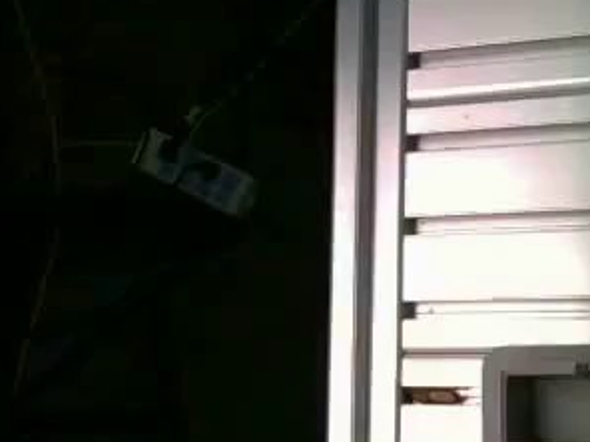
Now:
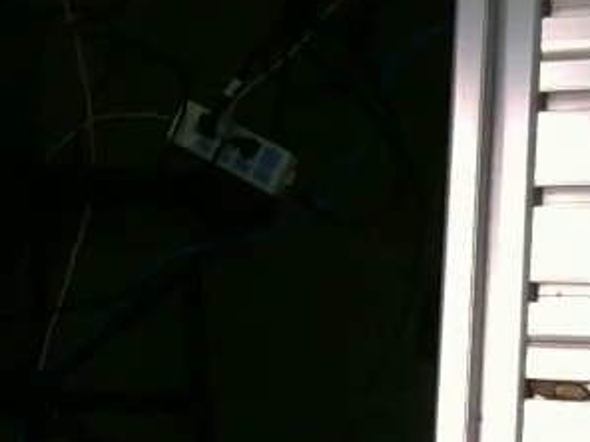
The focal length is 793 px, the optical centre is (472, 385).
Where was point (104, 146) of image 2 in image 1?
[71, 174]
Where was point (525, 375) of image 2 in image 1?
[401, 383]
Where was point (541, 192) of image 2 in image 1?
[413, 222]
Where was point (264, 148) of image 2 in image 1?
[224, 171]
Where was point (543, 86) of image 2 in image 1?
[410, 130]
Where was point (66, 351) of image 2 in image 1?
[39, 374]
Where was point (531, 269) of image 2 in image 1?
[403, 291]
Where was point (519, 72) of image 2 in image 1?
[389, 118]
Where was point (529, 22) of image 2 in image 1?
[396, 74]
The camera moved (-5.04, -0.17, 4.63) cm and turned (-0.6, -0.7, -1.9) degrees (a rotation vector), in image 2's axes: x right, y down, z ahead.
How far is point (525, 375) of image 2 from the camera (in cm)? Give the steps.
Same point in image 1: (401, 383)
Lens distortion: small
Without the rotation = (401, 383) rotated by (0.6, 0.7, 1.9) degrees = (411, 373)
Parallax in x = 411 - 525 = -114 px
Pixels from centre = 411 - 472 = -61 px
Depth = (focal length * move right - pixels from centre * move ahead) / parallax = (793 * (-5.04) - (-61) * 4.63) / (-114) = (-3996.72 - (-282.43)) / (-114) = -3714.29 / (-114) = 32.6 cm
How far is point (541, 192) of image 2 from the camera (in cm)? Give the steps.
Same point in image 1: (413, 222)
Lens distortion: small
Without the rotation = (413, 222) rotated by (0.6, 0.7, 1.9) degrees = (428, 212)
Parallax in x = 428 - 541 = -113 px
Pixels from centre = 428 - 472 = -44 px
Depth = (focal length * move right - pixels from centre * move ahead) / parallax = (793 * (-5.04) - (-44) * 4.63) / (-113) = (-3996.72 - (-203.72)) / (-113) = -3793 / (-113) = 33.6 cm
